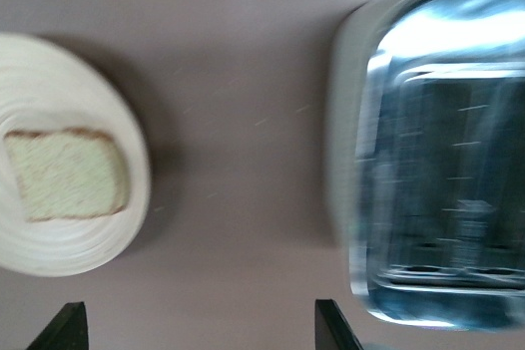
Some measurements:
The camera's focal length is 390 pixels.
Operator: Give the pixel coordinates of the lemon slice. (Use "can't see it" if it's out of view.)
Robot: can't see it
